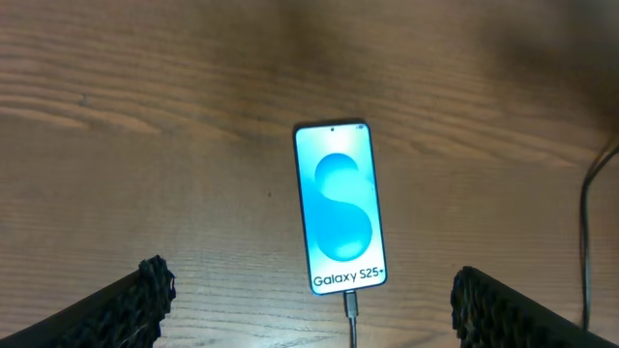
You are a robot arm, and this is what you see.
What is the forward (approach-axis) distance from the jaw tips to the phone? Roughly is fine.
189mm.

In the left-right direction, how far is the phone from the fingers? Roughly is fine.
Right 26mm.

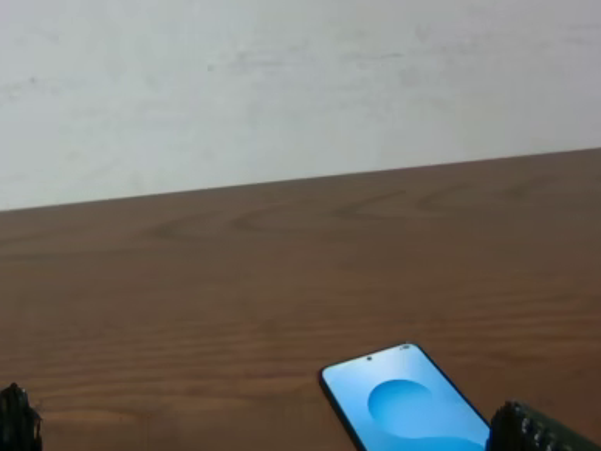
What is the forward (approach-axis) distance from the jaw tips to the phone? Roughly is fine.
144mm.

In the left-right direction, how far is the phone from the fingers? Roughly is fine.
Right 91mm.

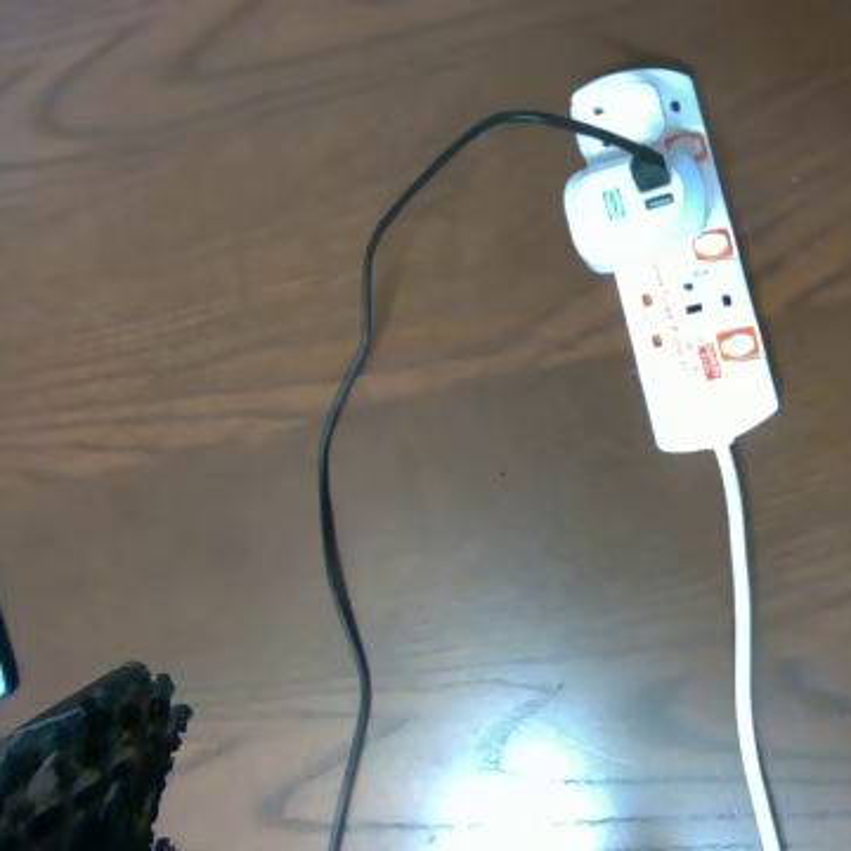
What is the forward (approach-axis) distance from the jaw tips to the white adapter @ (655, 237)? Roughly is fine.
307mm.

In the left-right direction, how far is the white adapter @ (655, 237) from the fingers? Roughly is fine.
Right 64mm.

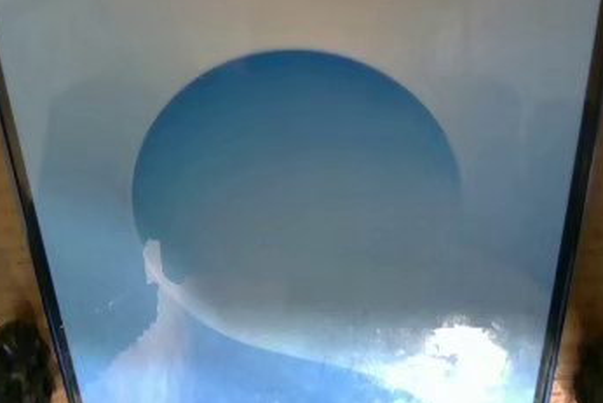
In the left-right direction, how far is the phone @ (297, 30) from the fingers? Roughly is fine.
Left 1mm.

